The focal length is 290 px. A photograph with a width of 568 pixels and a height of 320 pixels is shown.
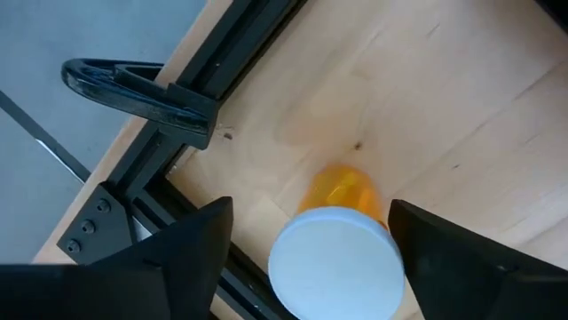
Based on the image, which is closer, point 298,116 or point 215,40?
point 215,40

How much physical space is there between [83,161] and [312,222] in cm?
151.5

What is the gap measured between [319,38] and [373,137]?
5.5 cm

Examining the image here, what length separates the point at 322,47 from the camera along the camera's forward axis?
5.42 inches

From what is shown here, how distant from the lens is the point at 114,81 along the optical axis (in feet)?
0.446

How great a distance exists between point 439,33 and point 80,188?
1.596 meters

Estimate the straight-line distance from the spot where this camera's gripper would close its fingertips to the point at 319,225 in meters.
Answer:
0.017

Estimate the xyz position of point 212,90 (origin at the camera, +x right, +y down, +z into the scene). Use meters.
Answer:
(-0.035, -0.034, 0.137)

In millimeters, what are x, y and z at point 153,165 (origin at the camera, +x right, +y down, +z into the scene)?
(-72, 2, 155)

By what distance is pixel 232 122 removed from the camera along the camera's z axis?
15.8 cm

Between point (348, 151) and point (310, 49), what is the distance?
5.4 centimetres

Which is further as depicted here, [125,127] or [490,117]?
[125,127]

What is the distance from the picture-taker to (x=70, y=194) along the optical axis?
4.458ft

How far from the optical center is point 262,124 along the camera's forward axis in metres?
0.154

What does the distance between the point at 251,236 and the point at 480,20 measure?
15.9 centimetres

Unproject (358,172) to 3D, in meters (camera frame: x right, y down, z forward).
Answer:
(0.038, 0.005, 0.151)

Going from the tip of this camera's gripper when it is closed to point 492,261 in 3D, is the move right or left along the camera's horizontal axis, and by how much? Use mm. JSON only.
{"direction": "right", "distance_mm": 33}

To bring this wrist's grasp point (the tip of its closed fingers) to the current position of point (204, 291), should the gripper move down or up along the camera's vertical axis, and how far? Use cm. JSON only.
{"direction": "down", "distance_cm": 1.7}

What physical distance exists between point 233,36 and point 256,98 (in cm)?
3.3

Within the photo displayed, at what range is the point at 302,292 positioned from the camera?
0.325ft

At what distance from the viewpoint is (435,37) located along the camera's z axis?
127mm

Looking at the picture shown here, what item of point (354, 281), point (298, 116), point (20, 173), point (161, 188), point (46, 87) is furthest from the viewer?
point (20, 173)

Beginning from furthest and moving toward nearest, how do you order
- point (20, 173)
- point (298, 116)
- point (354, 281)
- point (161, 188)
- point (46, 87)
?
point (20, 173) → point (46, 87) → point (161, 188) → point (298, 116) → point (354, 281)

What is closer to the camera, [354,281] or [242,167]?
[354,281]

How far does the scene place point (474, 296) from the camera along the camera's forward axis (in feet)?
0.213

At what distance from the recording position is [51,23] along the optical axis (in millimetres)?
1131

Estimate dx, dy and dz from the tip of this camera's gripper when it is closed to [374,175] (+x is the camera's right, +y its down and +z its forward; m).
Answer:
(0.036, -0.012, 0.041)
